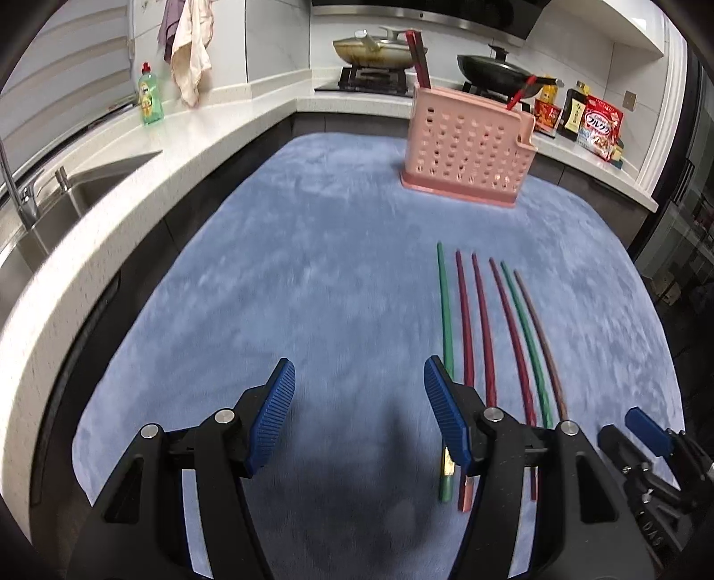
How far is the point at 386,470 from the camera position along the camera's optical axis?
0.142 m

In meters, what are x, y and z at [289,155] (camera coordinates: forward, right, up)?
(0.420, -0.117, 0.230)

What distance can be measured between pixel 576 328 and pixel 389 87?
0.856 metres

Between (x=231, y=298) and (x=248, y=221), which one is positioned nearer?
(x=231, y=298)

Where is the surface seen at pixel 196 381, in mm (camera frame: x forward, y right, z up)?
(168, -118, -68)

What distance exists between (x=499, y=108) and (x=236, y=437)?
1.257 feet

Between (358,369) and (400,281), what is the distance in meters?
0.092

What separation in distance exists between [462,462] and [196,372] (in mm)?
187

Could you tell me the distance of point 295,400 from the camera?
16.9 centimetres

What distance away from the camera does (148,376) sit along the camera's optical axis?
16.3cm

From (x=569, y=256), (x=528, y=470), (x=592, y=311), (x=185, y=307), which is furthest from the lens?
(x=569, y=256)

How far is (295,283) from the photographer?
23.3 cm

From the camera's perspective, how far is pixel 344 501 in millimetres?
128

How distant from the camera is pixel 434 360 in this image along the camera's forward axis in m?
0.111

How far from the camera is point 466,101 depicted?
0.249 meters

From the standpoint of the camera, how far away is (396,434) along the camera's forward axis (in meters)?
0.158

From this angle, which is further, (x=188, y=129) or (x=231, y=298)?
(x=188, y=129)

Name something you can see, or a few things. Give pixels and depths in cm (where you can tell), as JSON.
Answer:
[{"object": "sink", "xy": [67, 196]}, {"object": "white counter", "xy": [152, 184], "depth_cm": 24.9}]
